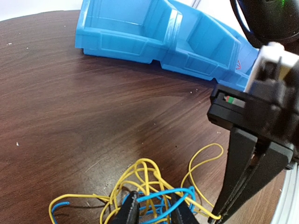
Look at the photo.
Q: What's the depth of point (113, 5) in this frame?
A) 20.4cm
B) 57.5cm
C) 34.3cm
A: C
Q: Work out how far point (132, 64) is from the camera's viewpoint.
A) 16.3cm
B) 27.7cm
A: B
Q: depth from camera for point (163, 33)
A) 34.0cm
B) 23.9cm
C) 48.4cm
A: B
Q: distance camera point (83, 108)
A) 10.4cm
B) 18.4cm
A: B
